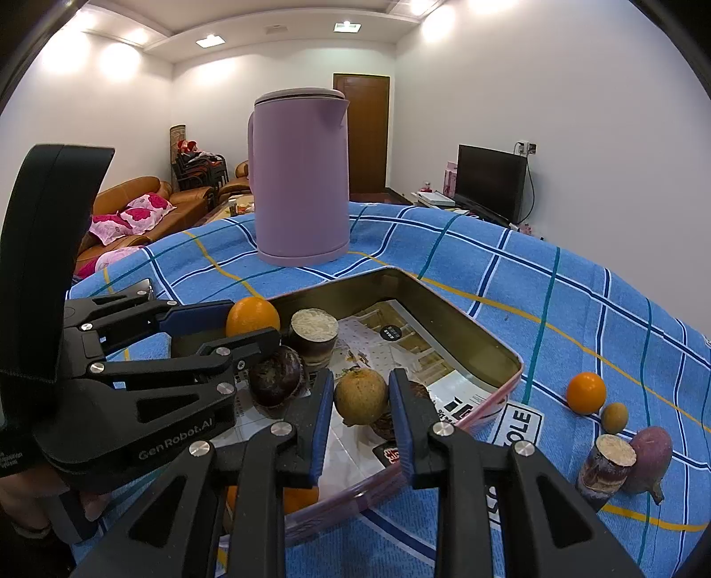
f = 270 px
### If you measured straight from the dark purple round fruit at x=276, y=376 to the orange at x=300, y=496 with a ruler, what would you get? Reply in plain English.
Straight-line distance, the dark purple round fruit at x=276, y=376 to the orange at x=300, y=496: 8.0cm.

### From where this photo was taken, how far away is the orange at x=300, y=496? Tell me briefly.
From the lens, the orange at x=300, y=496 is about 9.9cm away.

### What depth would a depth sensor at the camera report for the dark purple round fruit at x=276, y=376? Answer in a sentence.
The picture puts the dark purple round fruit at x=276, y=376 at a depth of 16.2cm.

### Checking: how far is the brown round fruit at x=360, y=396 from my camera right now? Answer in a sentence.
The brown round fruit at x=360, y=396 is at a depth of 11.6cm.

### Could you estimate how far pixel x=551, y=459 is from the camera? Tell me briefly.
From the lens, pixel x=551, y=459 is about 12.8cm away.

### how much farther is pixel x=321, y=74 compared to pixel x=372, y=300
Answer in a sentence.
From the camera, pixel x=321, y=74 is more distant than pixel x=372, y=300 by 273.5cm.

